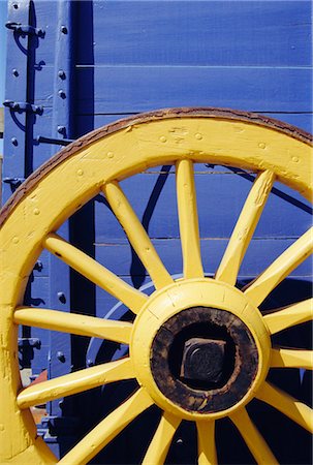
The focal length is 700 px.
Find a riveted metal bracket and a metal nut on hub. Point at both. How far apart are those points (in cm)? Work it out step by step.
Riveted metal bracket: at (23, 106), depth ≈ 249.6 cm
Metal nut on hub: at (202, 360), depth ≈ 193.2 cm
Offset in the image plane ≈ 99.7 cm
Depth offset = 249.6 − 193.2 = 56.4 cm
Straight-line distance = √(offset in the image plane² + depth offset²) = √(99.7² + 56.4²) = 114.5 cm
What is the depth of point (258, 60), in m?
2.57
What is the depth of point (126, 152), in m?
2.04
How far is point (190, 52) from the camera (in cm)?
257.5
